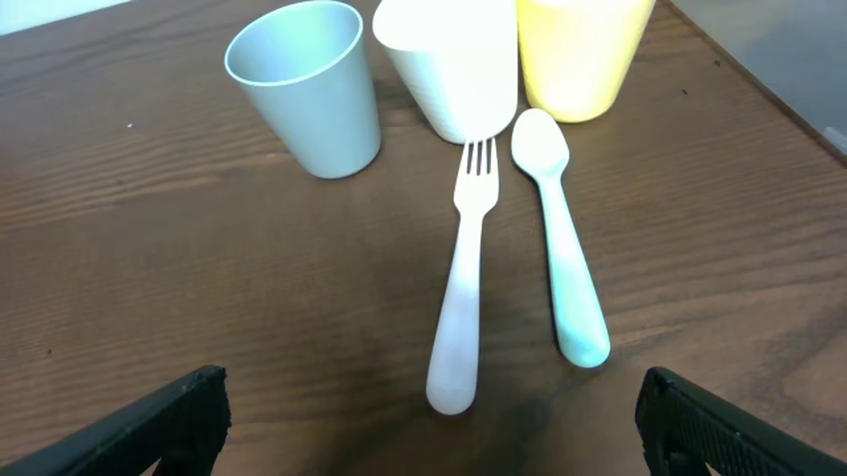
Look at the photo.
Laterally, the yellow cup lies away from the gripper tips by 8 centimeters to the right.
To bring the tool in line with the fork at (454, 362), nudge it right.
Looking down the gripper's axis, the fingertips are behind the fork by 8 centimeters.
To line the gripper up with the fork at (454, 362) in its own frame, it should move 1 centimeter to the right and 6 centimeters down.
